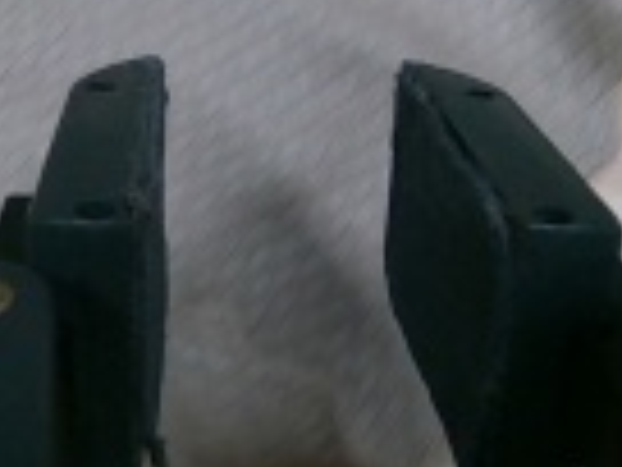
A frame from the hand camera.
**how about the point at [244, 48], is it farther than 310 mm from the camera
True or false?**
False

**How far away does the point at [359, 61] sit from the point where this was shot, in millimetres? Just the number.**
130

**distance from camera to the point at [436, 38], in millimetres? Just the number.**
133

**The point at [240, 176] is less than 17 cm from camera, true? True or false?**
True

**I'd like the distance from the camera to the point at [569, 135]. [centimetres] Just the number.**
13.0

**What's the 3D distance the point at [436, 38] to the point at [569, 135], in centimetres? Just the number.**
2.1

